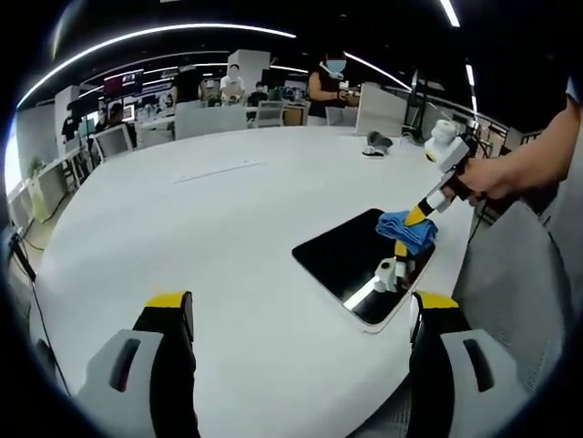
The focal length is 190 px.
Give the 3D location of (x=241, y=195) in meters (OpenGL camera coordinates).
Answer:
(-0.130, 0.051, -0.427)

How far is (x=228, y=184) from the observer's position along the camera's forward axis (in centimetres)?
47.3

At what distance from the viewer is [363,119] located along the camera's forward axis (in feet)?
3.888

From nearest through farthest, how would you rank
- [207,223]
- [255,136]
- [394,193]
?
1. [207,223]
2. [394,193]
3. [255,136]

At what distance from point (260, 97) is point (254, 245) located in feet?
14.809

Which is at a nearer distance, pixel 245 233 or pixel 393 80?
pixel 245 233

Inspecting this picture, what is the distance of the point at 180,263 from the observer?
25.0 centimetres

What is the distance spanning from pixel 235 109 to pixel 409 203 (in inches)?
46.28

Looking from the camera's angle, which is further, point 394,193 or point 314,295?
point 394,193

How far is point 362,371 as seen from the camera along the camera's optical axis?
0.147 m

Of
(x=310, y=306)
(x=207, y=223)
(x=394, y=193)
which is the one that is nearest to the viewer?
(x=310, y=306)

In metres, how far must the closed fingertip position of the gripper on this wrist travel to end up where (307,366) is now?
0.106

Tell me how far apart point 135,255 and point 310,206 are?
0.362m

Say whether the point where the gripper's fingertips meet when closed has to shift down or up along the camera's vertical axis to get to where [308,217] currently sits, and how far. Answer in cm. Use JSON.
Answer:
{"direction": "up", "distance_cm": 5.1}

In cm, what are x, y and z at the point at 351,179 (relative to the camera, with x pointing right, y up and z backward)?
(15.6, 11.5, -55.3)

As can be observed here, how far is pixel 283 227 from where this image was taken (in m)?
0.342

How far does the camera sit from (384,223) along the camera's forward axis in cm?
33.9

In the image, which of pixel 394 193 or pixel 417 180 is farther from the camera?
pixel 417 180

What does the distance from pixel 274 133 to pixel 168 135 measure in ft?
7.452

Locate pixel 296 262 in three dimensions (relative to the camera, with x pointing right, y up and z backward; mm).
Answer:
(-3, -64, -276)

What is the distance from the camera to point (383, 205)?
0.433 meters

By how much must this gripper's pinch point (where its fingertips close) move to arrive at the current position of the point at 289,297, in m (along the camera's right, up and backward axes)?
(-0.009, -0.048, -0.101)

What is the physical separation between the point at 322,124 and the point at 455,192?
66.47 inches

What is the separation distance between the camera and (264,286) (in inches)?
9.29

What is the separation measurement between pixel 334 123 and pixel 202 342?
1814 mm

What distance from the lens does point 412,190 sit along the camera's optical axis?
54.1 centimetres

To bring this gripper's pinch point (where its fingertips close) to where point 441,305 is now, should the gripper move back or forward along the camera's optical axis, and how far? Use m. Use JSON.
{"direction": "back", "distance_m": 0.048}
